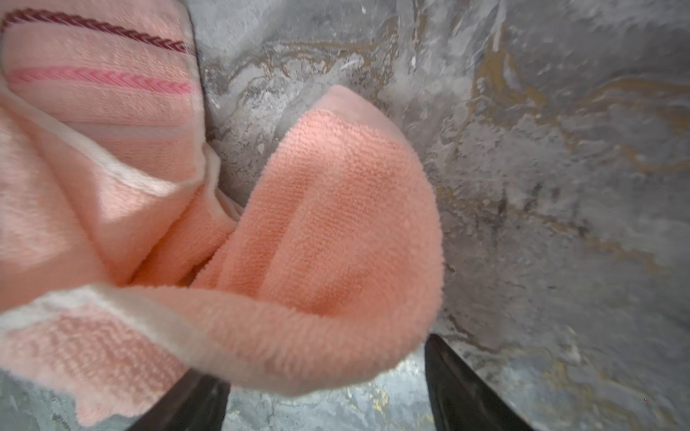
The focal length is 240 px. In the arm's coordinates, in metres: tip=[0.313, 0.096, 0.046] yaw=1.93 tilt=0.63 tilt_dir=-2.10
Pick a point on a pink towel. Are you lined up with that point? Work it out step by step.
Pink towel: at (317, 223)
Going straight down, the gripper lands at: (354, 315)
Gap right in the picture ≈ -0.004 m
Gap up in the picture ≈ 0.045 m
Picture right, in the arm's axes = (cos(yaw), sin(yaw)) = (cos(1.93), sin(1.93)) = (-0.352, 0.936)
Picture up, in the arm's axes = (-sin(yaw), cos(yaw)) = (-0.936, -0.352)
Move = gap right · picture right + gap up · picture up = -0.004 · (-0.352, 0.936) + 0.045 · (-0.936, -0.352) = (-0.041, -0.020) m
Goal = tip + move = (0.313, 0.096) + (-0.041, -0.020) = (0.272, 0.076) m
Length of the move = √((-0.041)² + (-0.020)²) = 0.046 m
Lined up (within 0.02 m)? 0.046 ≥ 0.02, so no
